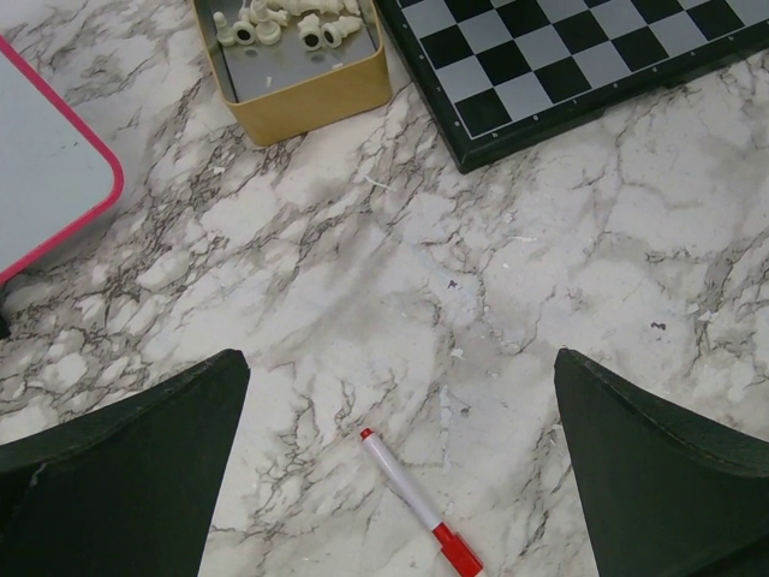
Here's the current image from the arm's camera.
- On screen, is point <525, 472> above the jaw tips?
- no
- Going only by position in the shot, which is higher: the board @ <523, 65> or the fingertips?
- the board @ <523, 65>
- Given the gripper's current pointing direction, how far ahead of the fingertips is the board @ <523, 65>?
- 29 cm
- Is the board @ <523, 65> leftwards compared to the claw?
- no
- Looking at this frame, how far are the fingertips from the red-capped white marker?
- 19 cm
